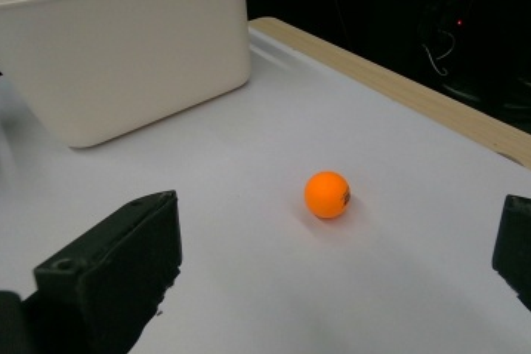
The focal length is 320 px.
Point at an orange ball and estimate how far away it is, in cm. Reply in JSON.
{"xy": [329, 194], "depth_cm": 26.1}
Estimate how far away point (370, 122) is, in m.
0.378
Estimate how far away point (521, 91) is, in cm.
153.3
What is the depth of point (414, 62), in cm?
141.6
